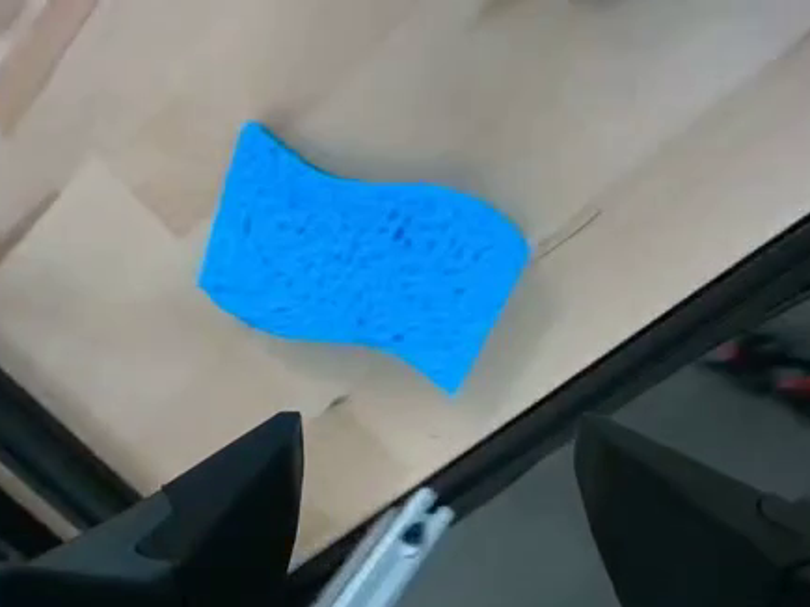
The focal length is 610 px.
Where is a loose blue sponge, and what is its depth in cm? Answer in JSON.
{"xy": [360, 259], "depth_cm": 21.8}
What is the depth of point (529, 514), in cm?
27.1
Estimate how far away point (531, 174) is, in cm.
21.7
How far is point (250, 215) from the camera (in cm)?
21.5
